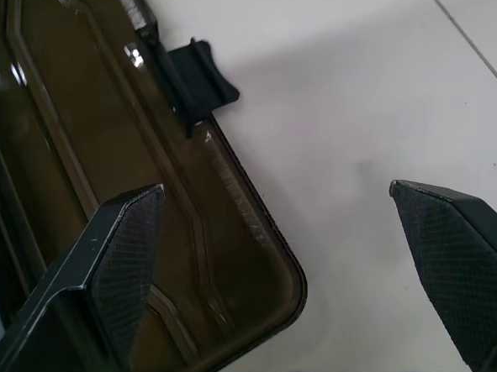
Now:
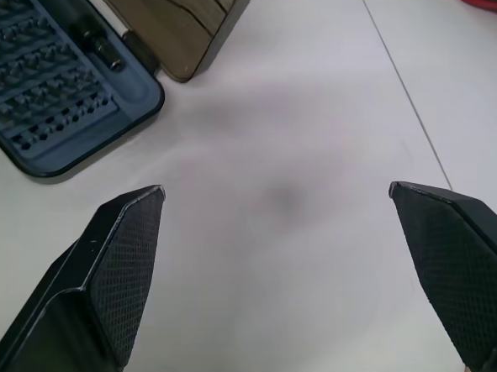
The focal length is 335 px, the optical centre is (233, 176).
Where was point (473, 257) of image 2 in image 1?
on the gripper
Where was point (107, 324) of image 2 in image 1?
on the gripper
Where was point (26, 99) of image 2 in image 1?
out of view
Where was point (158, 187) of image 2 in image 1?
on the gripper
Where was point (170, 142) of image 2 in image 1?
hidden
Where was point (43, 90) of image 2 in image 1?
out of view
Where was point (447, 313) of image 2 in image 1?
on the gripper
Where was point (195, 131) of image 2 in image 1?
hidden
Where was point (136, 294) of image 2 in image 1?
on the gripper
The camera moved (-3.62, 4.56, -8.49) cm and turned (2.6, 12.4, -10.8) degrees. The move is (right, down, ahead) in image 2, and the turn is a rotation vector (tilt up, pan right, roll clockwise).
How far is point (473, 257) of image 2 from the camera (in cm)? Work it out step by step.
Match in image 1: it moves with the camera, so can't triangulate
Depth by eye ≈ 6.5 cm
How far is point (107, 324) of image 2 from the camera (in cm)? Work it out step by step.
Match in image 1: it moves with the camera, so can't triangulate
Depth by eye ≈ 6.2 cm
